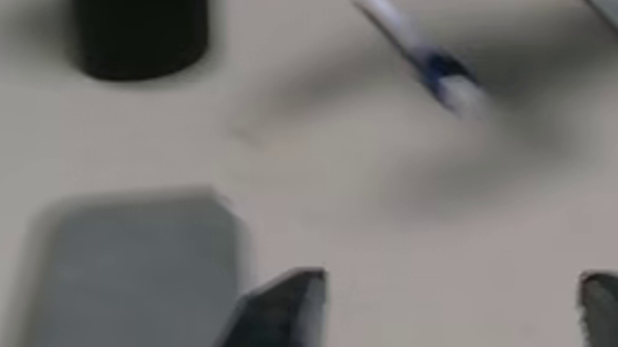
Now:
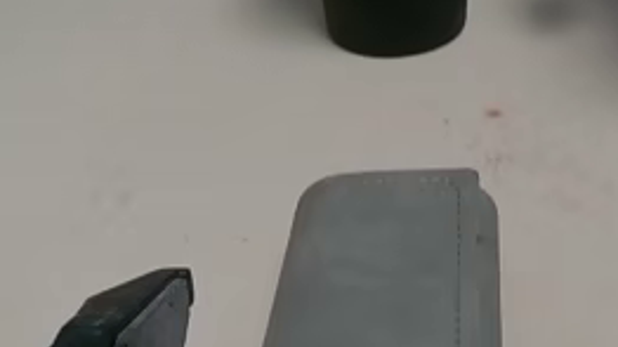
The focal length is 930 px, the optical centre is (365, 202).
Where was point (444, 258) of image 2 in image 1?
[187, 275]
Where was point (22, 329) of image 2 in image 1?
out of view
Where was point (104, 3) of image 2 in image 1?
out of view
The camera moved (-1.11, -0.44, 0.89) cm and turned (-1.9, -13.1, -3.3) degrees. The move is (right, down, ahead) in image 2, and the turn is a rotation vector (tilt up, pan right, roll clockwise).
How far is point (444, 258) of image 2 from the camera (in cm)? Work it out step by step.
In image 1: (187, 275)
Lens distortion: small
With the camera's turn undone = (187, 275) rotated by (1.9, 13.1, 3.3) degrees = (399, 239)
Disparity in x = 399 - 444 = -45 px
Pixels from centre = 399 - 365 = 34 px
Depth = (focal length × move right - pixels from centre × move ahead) / disparity = (930 × (-1.11) - 34 × 0.89) / (-45) = (-1032.3 - 30.26) / (-45) = -1062.56 / (-45) = 23.6 cm
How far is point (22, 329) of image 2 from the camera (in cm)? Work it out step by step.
In image 1: out of view, so can't triangulate
Estimated depth ≈ 26.9 cm
